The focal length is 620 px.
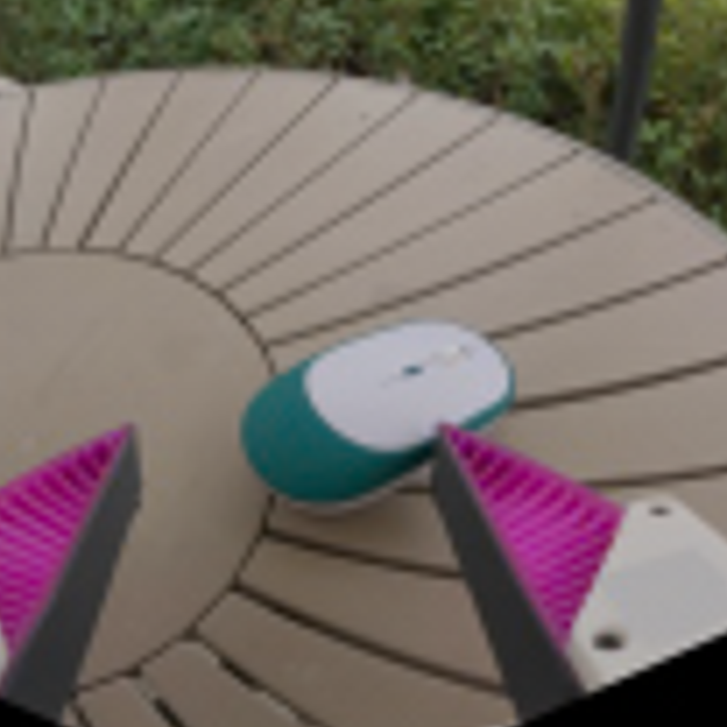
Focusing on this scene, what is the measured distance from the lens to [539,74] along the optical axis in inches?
51.51

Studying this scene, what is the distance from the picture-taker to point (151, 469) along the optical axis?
21.7cm

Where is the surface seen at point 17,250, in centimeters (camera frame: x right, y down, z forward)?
(-18.8, -5.4, 29.7)

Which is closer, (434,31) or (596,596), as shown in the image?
(596,596)

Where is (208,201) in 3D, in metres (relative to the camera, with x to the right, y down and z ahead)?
(-0.089, -0.092, 0.339)

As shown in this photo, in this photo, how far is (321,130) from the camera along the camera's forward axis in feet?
1.333

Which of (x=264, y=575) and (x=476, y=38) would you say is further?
(x=476, y=38)

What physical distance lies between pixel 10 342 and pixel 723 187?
5.150 ft

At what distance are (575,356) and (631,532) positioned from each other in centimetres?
17.1

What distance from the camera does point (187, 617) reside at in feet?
0.588

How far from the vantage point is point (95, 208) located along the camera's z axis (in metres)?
0.328

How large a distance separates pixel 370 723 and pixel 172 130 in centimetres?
38.9

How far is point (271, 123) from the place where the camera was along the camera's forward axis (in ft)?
1.356

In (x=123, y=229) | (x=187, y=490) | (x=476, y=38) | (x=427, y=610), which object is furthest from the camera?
(x=476, y=38)

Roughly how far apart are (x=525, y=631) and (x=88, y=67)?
2.352 metres

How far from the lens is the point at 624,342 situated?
270 mm

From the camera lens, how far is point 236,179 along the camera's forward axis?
14.02 inches

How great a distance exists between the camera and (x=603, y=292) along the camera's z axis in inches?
11.55

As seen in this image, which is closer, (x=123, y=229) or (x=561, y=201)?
(x=123, y=229)

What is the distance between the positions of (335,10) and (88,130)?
56.30 inches

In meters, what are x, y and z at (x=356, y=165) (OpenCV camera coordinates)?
(-0.003, -0.122, 0.372)

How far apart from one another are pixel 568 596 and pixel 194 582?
0.439 feet

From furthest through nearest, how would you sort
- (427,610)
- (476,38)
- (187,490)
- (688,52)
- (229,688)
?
(476,38)
(688,52)
(187,490)
(427,610)
(229,688)
